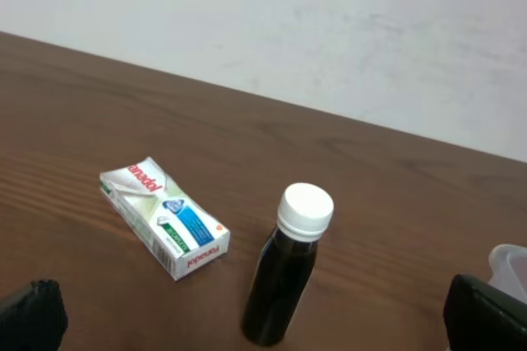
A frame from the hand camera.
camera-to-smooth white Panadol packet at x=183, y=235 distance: 29.5cm.
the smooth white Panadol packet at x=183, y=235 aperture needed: 4.9cm.
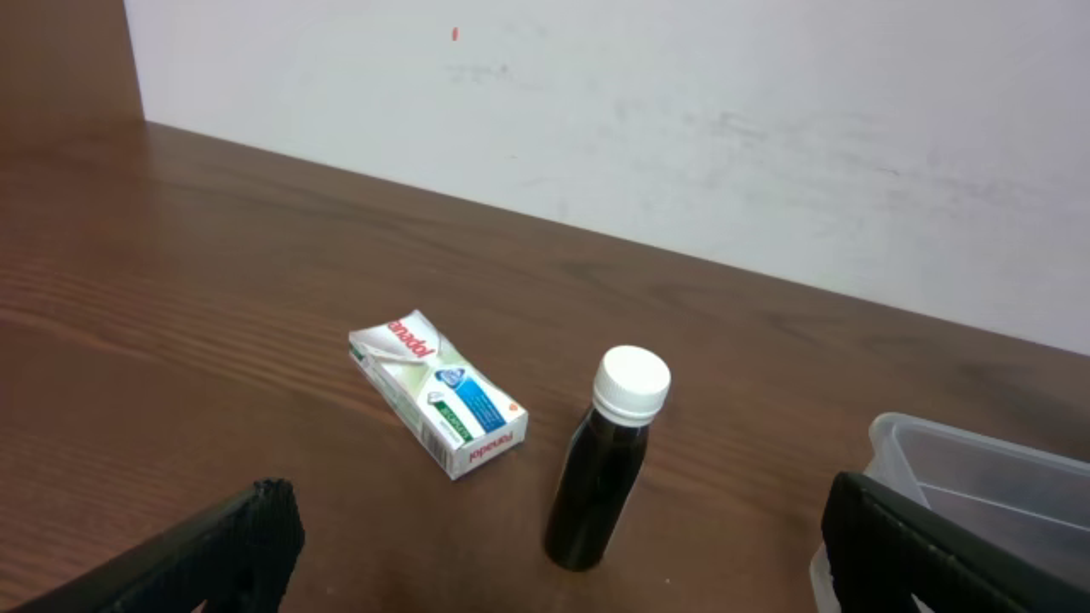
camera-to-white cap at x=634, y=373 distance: 22.2cm.
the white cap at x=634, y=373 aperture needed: 2.9cm.
